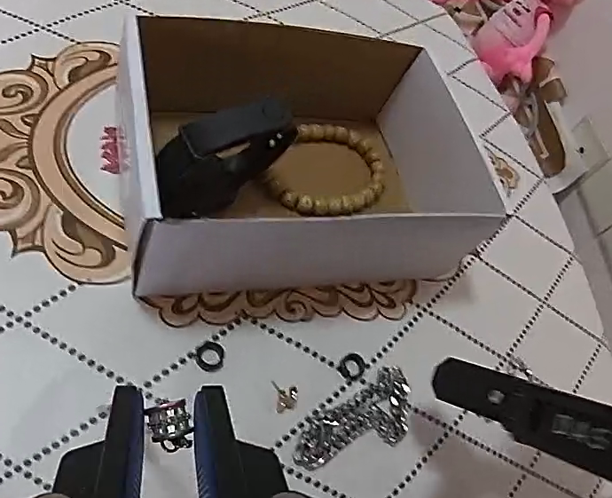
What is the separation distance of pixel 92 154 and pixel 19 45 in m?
0.104

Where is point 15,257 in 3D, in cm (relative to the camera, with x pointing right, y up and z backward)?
(-13.7, -0.4, -23.3)

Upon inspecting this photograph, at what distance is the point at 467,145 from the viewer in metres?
0.291

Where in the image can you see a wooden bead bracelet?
(338, 180)

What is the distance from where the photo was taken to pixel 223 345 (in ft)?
0.831

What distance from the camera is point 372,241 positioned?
0.820 feet

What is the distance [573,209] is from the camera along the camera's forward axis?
866mm

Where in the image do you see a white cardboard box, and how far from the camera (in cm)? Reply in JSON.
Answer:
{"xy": [302, 260], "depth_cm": 25.1}

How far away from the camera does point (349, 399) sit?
0.869 ft

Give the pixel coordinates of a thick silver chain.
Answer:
(356,424)

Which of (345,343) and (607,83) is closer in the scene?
(345,343)

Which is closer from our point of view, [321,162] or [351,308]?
[351,308]

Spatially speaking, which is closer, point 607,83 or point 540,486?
point 540,486

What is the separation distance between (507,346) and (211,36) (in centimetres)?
25.0

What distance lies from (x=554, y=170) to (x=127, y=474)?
36.01 inches

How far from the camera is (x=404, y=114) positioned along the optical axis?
33.8cm

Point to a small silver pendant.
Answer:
(167, 422)

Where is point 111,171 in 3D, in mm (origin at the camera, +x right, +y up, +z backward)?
(-103, 42, -276)

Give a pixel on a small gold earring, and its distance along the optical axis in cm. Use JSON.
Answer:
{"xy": [282, 395], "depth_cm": 25.2}

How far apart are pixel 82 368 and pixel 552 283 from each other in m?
0.316

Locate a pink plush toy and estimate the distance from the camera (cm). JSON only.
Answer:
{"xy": [524, 20], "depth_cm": 80.6}

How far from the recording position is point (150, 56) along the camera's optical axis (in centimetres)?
26.6

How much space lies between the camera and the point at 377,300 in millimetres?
301
